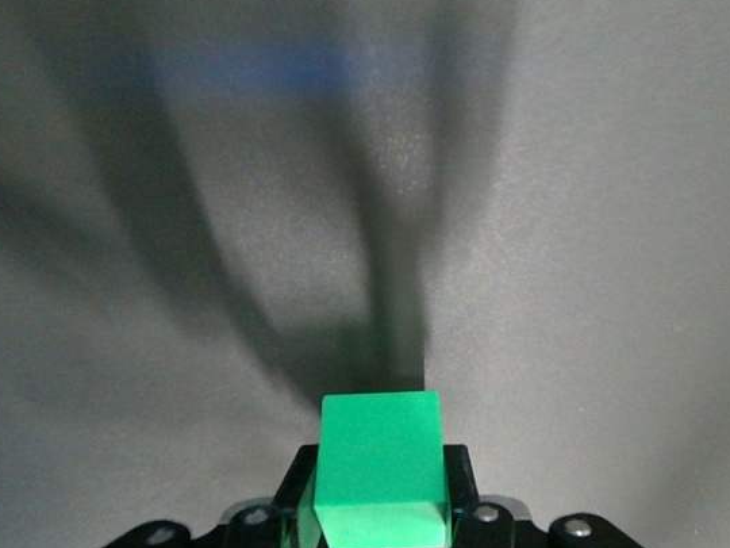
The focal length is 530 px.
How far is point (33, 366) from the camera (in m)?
0.145
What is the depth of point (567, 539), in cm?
10.6
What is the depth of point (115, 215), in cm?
11.9
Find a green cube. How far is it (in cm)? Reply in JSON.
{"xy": [381, 471], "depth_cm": 13.6}
